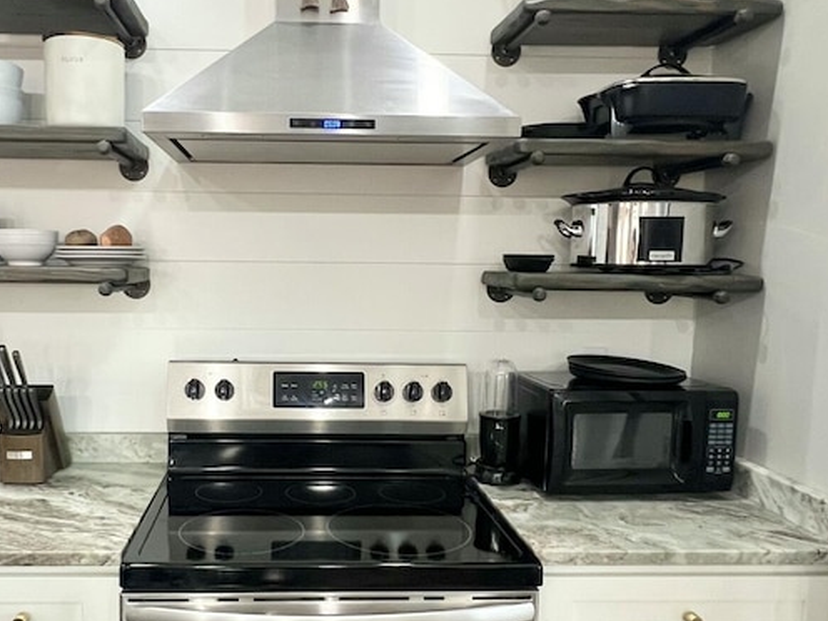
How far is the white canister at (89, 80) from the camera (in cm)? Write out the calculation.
Edges: (84, 35), (84, 127)
Real size ≈ 21.7 cm
Size in pixels = 127 − 35 = 92 px
Focal length ≈ 780 px
Distance from the camera = focal length × real size / size in pixels = 780 × 21.7 / 92 = 184.0 cm
